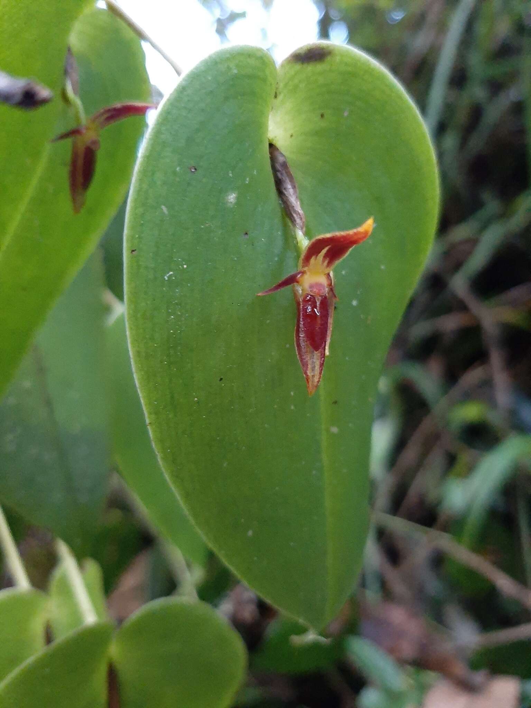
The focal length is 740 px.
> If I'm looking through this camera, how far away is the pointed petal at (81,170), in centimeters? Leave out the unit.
13.3
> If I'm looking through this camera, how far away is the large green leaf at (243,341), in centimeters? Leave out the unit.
10.7
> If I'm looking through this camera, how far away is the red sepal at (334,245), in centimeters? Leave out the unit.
10.4
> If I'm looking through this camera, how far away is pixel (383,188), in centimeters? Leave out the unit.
12.6
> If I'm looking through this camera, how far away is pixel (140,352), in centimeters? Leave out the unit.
9.6
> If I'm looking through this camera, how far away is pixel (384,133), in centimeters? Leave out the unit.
12.2
